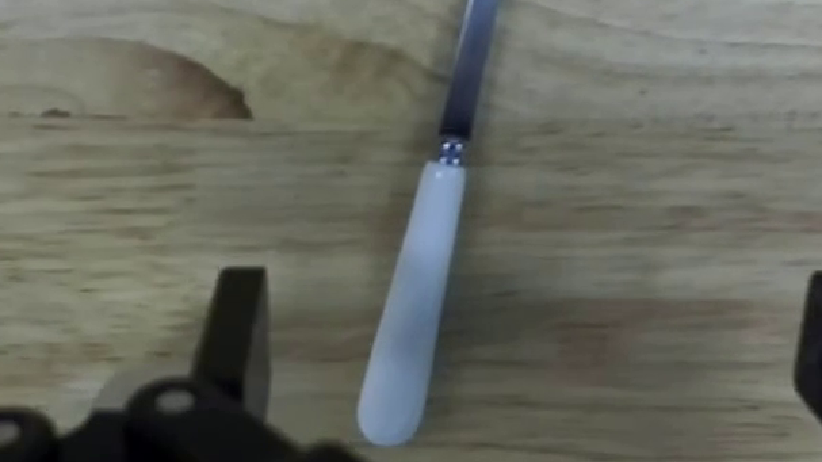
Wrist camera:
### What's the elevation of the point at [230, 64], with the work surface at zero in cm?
0.0 cm.

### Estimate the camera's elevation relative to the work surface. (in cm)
19.5 cm.

